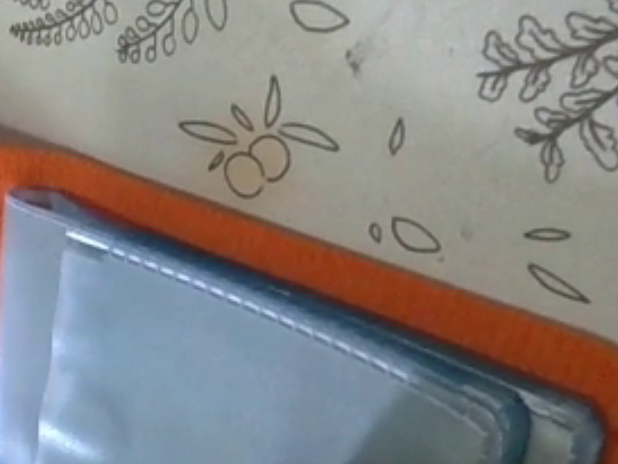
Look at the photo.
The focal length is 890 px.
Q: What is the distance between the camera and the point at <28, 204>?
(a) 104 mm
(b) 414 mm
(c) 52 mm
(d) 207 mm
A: (a) 104 mm
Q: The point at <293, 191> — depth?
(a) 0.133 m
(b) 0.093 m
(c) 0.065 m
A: (b) 0.093 m
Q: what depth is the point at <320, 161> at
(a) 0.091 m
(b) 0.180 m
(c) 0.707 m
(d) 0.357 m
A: (a) 0.091 m
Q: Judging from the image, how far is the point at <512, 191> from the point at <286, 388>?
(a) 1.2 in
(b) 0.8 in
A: (a) 1.2 in
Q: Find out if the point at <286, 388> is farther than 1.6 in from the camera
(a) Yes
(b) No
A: (a) Yes
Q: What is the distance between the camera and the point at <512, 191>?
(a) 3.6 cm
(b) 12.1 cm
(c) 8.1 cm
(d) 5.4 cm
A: (c) 8.1 cm
